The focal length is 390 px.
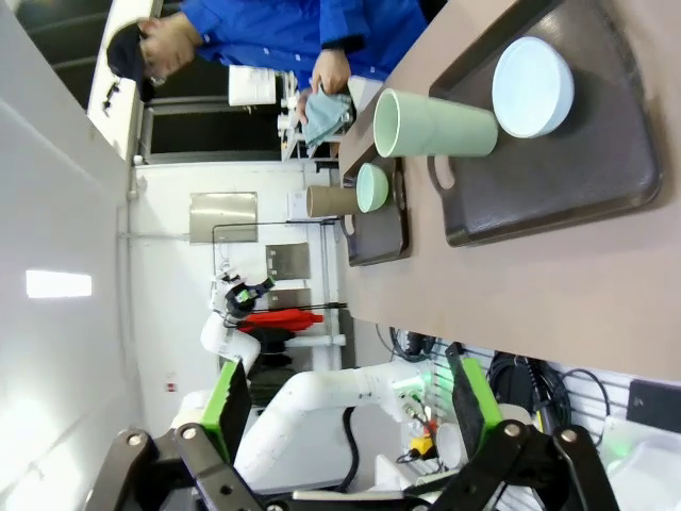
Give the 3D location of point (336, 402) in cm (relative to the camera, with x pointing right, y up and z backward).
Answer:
(-2.4, -37.5, -99.4)

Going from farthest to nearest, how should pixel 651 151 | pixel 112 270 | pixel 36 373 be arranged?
pixel 112 270 > pixel 36 373 > pixel 651 151

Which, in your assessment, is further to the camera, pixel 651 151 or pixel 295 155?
pixel 295 155

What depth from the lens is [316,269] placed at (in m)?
4.421

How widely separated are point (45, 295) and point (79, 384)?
2.513 ft

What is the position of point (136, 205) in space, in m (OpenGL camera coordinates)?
(-2.297, 0.630, -3.797)

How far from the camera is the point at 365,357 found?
12.491ft

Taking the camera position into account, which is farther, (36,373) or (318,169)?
(318,169)

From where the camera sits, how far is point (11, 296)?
5.292ft

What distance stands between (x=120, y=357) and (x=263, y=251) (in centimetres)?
191.9

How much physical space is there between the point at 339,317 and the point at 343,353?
1.372 ft

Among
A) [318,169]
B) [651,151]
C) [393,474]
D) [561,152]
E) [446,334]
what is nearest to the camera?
[651,151]

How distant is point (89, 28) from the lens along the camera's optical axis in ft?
10.037

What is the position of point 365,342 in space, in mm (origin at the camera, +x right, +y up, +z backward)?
(197, -783, -3778)

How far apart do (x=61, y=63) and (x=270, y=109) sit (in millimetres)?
2558

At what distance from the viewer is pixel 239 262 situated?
415.3 cm

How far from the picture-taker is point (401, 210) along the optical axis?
0.803 m

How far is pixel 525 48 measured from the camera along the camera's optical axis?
1.149 ft

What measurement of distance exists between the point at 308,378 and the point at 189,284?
10.968 ft

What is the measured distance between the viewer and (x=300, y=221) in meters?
4.418

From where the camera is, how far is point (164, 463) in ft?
0.286

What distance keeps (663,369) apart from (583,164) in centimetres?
23.2

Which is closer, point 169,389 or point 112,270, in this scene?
point 112,270
